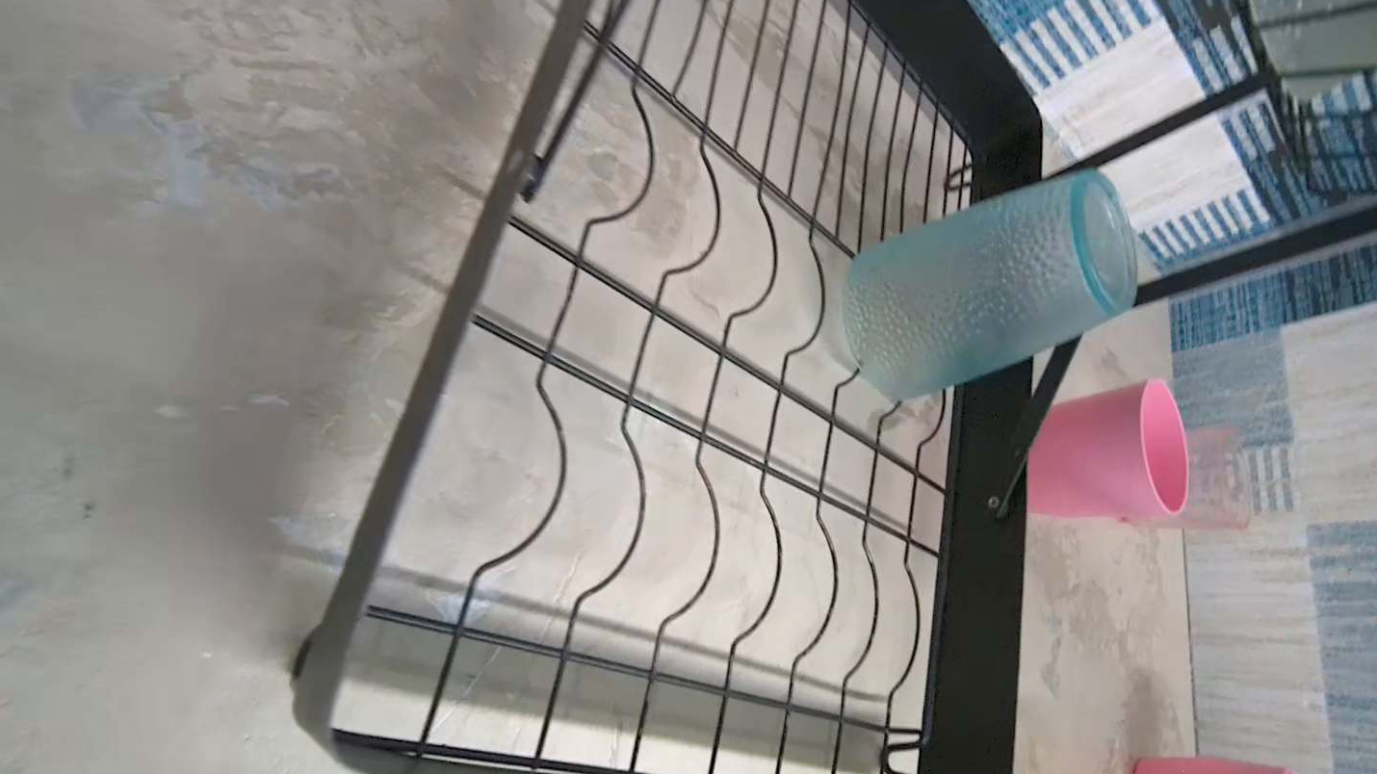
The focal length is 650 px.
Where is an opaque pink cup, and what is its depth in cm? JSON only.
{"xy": [1107, 462], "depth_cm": 39.0}
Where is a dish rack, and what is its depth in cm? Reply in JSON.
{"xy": [678, 599], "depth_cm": 27.1}
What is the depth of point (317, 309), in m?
0.204
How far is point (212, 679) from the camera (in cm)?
17.7
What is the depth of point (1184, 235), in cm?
75.4
